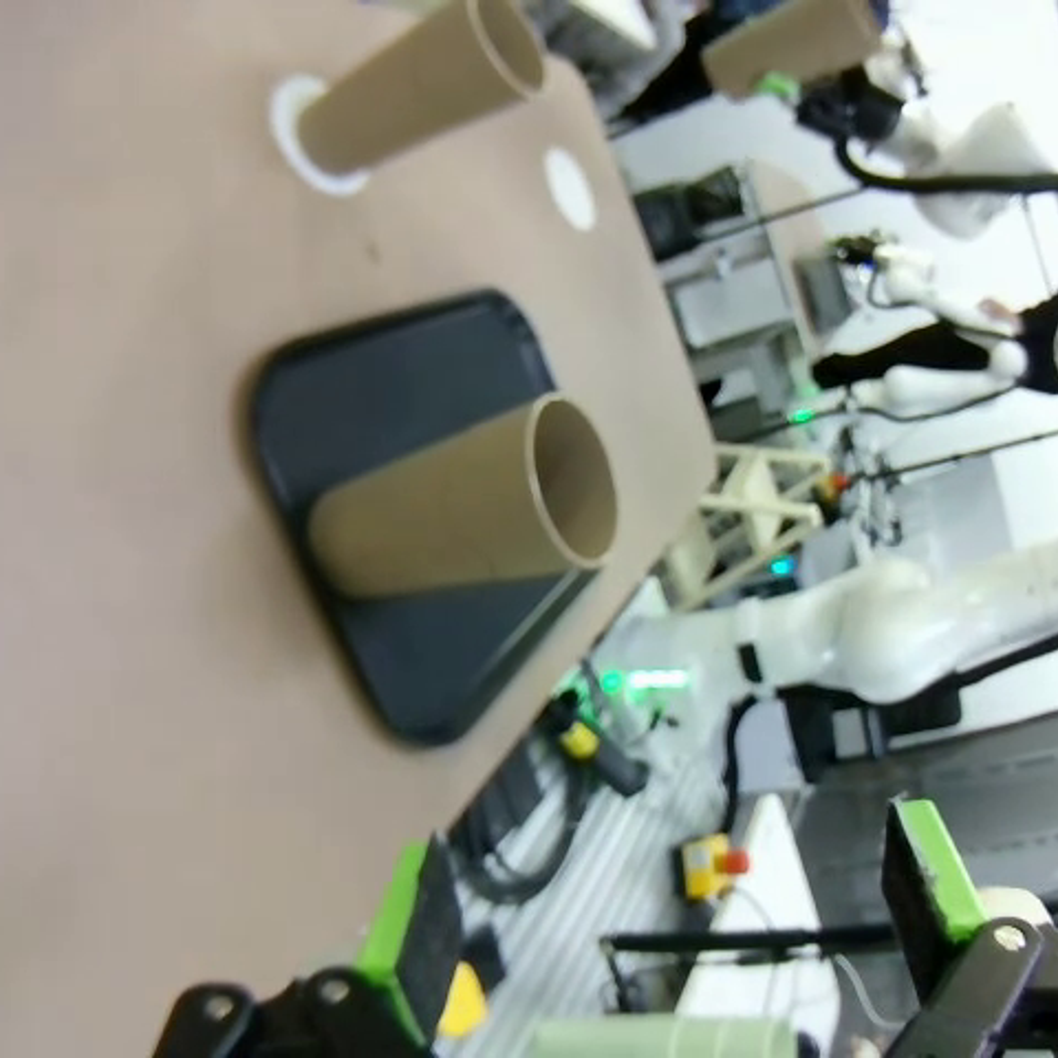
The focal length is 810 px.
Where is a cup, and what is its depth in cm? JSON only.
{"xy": [503, 501], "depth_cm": 35.5}
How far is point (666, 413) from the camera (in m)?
0.95
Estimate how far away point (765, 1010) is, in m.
1.05
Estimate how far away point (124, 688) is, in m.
0.31
